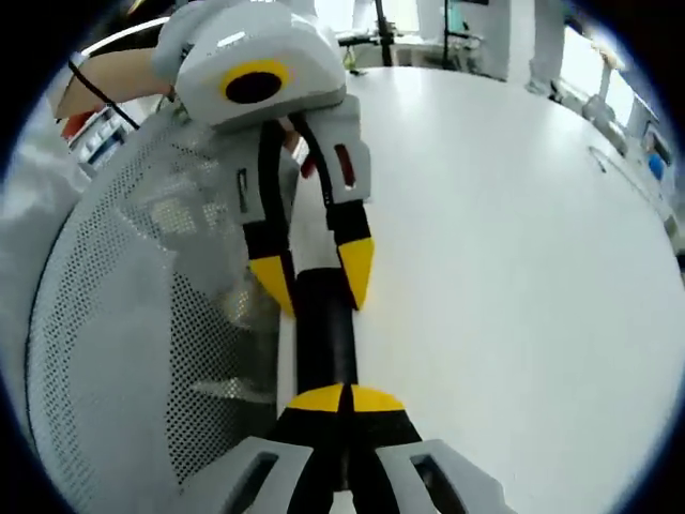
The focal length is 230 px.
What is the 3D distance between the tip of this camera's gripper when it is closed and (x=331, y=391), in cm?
3.6

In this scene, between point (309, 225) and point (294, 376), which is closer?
point (294, 376)

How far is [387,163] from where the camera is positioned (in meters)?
0.22

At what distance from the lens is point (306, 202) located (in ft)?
0.69

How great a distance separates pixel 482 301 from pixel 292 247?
15.7cm

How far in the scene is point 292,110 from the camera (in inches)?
3.74

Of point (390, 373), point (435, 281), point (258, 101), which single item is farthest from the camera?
point (435, 281)

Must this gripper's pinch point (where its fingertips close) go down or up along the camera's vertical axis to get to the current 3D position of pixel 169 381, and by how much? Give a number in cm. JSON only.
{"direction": "down", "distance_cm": 2.7}

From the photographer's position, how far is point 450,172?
204 mm

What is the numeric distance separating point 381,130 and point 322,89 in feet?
0.72

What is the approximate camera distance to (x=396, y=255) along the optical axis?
17.1 centimetres

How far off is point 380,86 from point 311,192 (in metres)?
0.36

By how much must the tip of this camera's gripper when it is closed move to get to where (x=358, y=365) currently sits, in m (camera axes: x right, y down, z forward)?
(-0.002, 0.003, 0.011)

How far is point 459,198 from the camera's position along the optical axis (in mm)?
187

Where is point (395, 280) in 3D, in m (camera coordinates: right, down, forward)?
(0.038, 0.003, 0.162)

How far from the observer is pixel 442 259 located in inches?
6.41

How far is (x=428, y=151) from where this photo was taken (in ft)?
0.73

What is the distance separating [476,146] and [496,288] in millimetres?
202

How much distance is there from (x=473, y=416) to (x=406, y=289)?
0.10m

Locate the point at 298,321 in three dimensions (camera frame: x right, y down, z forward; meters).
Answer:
(-0.031, 0.031, 0.149)

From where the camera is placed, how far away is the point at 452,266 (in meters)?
0.16

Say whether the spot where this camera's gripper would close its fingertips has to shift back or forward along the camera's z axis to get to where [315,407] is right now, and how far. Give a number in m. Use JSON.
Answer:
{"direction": "back", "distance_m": 0.048}

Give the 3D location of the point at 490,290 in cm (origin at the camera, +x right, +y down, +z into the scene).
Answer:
(11.1, 1.2, 14.5)

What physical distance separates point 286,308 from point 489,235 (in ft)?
0.57

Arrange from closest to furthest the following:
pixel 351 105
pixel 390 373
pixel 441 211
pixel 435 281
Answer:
pixel 351 105 → pixel 390 373 → pixel 435 281 → pixel 441 211

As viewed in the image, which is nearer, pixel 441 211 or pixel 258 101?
pixel 258 101

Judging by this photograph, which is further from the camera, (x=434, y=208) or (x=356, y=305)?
(x=434, y=208)
